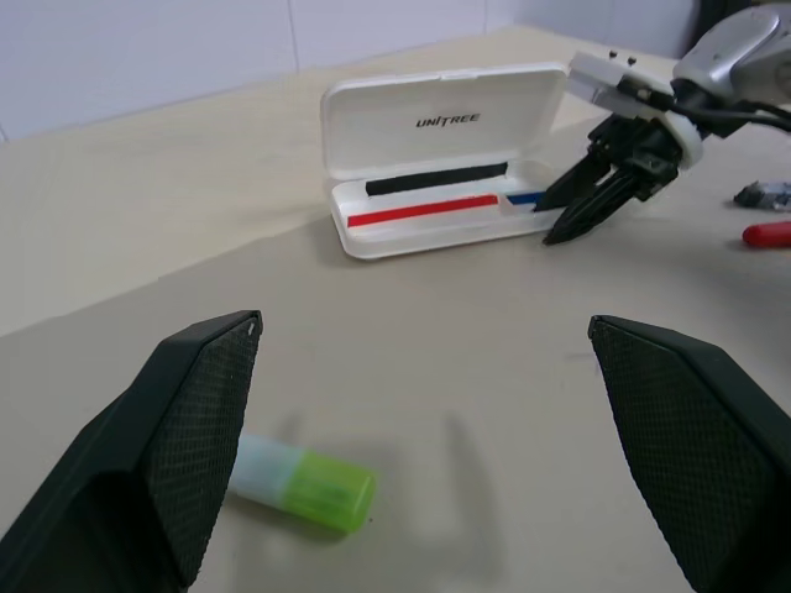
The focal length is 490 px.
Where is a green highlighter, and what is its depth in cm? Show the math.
Location: (328, 491)
Edges: (291, 513), (312, 451)
Size in pixels = √((312 − 291)² + (513 − 451)²) = 65 px
True size ≈ 2.7 cm
Depth = focal length × true size / size in pixels = 490 × 2.7 / 65 = 20.4 cm
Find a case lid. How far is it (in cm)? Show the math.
Location: (393, 126)
Edges: (323, 133), (556, 110)
Size in pixels = √((556 − 323)² + (133 − 110)²) = 234 px
True size ≈ 18.4 cm
Depth = focal length × true size / size in pixels = 490 × 18.4 / 234 = 38.5 cm
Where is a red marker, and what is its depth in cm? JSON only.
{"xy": [770, 235], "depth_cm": 34.7}
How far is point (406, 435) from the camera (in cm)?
23.4
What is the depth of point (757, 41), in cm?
30.7
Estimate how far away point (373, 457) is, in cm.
22.4
